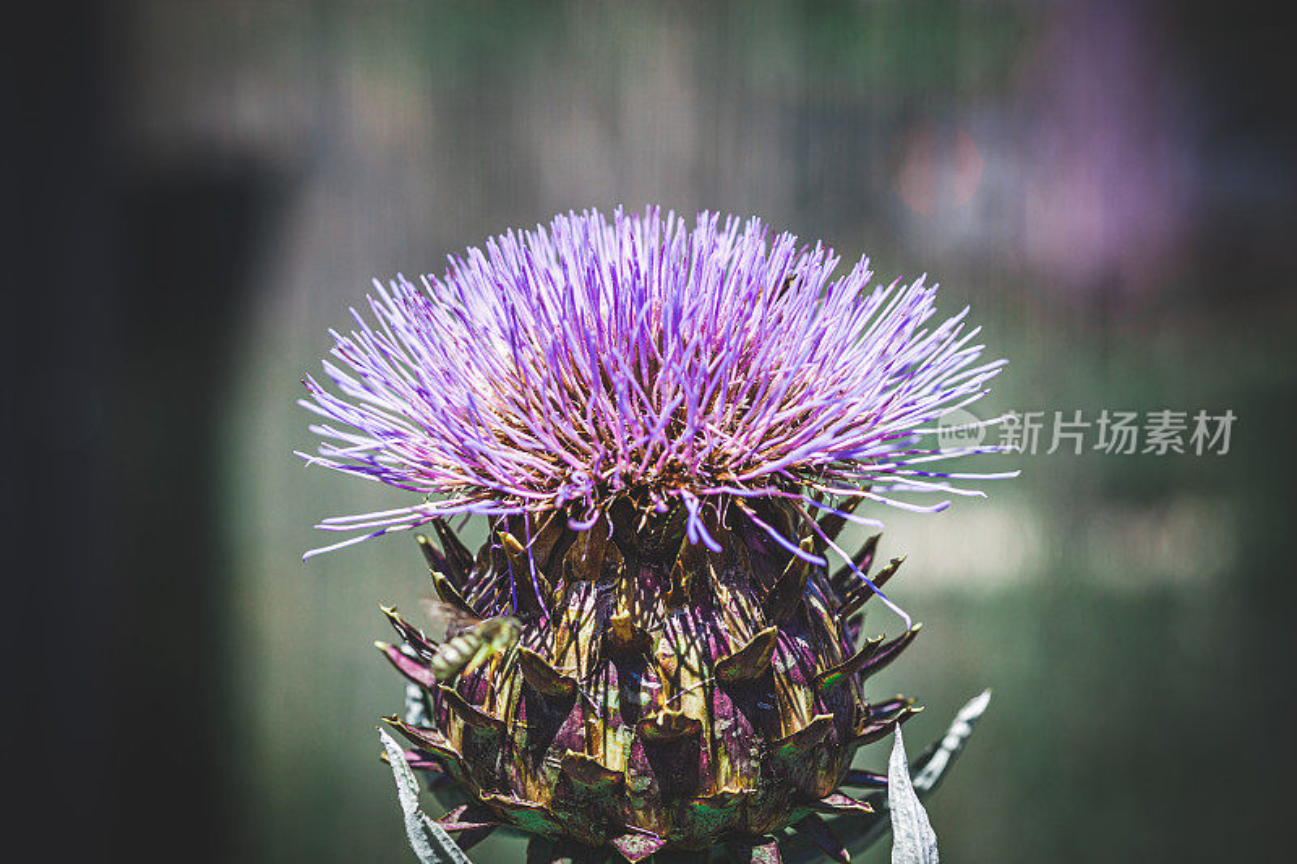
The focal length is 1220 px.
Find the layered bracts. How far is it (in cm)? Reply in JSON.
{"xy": [652, 686], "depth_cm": 14.8}
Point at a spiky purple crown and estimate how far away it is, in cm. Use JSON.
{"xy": [646, 380], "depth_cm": 15.5}
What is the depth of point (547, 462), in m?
0.156
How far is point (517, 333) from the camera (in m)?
0.162
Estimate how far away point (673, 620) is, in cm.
15.1
